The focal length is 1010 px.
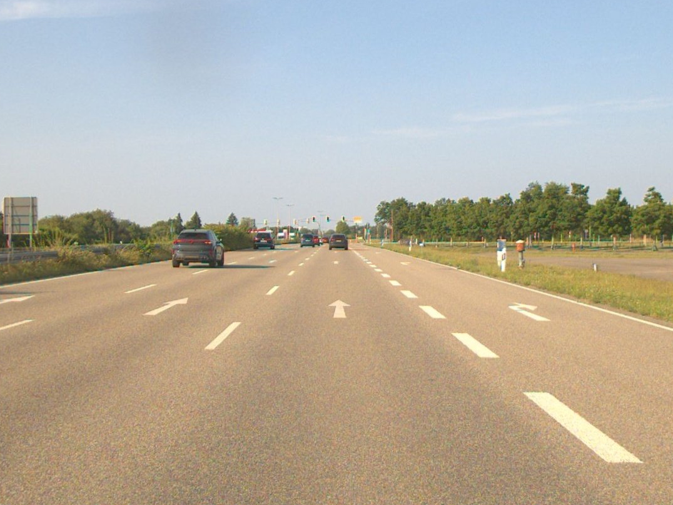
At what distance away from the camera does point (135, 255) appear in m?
45.8

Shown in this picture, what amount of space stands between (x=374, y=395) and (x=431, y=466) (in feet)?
9.81

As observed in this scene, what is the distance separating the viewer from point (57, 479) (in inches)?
247

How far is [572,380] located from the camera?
35.0 feet

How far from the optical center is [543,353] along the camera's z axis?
13.1 m

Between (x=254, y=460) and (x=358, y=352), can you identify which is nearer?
(x=254, y=460)

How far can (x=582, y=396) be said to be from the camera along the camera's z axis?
9.69m

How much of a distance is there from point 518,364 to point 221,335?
4947 mm

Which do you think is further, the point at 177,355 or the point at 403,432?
the point at 177,355

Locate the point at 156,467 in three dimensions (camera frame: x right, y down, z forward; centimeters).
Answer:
(-118, 134, 665)

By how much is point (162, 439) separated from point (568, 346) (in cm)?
785

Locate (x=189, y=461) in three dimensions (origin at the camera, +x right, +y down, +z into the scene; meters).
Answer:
(-0.99, 1.34, 6.86)

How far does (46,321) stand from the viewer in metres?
17.2

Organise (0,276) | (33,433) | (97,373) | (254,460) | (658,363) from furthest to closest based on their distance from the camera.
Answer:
1. (0,276)
2. (658,363)
3. (97,373)
4. (33,433)
5. (254,460)

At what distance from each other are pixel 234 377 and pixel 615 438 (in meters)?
4.41

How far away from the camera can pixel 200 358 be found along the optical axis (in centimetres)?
1237

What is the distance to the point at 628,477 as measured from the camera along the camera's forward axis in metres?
6.41

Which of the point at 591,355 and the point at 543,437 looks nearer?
the point at 543,437

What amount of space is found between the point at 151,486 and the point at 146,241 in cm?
4708

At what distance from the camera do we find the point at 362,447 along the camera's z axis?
7.29 meters

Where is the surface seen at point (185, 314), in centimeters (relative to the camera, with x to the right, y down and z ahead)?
(-278, 109, 1869)

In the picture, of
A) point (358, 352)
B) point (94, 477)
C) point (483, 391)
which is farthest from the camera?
point (358, 352)

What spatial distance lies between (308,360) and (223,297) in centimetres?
1194
